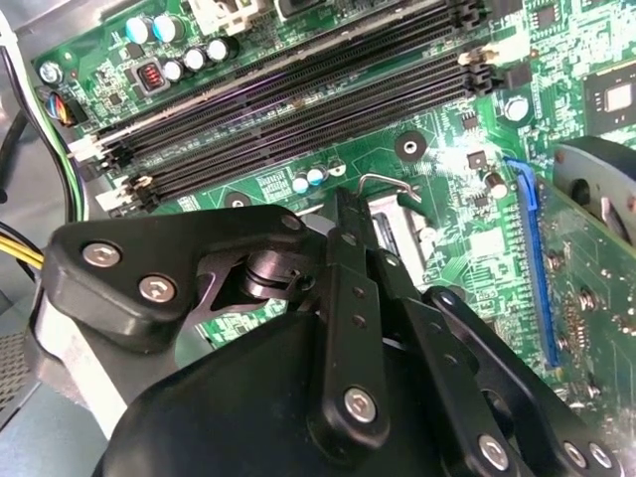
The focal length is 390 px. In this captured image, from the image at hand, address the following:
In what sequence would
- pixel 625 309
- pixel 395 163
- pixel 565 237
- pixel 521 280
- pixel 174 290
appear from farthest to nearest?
pixel 521 280 > pixel 395 163 > pixel 565 237 > pixel 625 309 > pixel 174 290

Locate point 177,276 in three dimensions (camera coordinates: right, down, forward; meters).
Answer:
(-0.028, 0.008, 0.077)

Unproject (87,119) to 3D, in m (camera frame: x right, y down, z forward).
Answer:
(-0.093, -0.047, 0.157)

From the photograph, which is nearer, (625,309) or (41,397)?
(625,309)

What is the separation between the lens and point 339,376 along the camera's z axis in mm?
67

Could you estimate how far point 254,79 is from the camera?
0.136 meters

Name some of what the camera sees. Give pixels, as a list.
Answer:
- wire lever hook [374,176]

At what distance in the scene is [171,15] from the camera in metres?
0.134

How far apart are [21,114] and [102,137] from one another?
0.053 m

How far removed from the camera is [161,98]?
5.89 inches

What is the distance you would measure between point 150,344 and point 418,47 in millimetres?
121

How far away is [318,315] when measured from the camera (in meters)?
0.089

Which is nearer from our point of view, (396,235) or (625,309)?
(625,309)

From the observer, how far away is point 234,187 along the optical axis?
16.7 centimetres

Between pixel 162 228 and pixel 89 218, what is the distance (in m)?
0.127

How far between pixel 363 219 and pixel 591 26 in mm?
97

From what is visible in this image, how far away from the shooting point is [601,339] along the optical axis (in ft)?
0.394

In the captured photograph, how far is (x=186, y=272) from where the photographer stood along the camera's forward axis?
8.0cm
